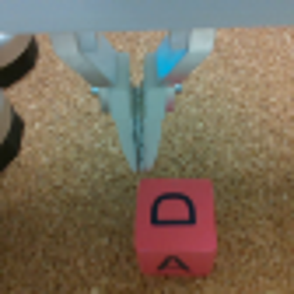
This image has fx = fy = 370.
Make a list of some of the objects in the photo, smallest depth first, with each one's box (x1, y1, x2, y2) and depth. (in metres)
1. red letter cube: [133, 178, 217, 276], 0.164 m
2. black and beige object: [0, 94, 24, 172], 0.224 m
3. black and beige object: [0, 32, 38, 88], 0.254 m

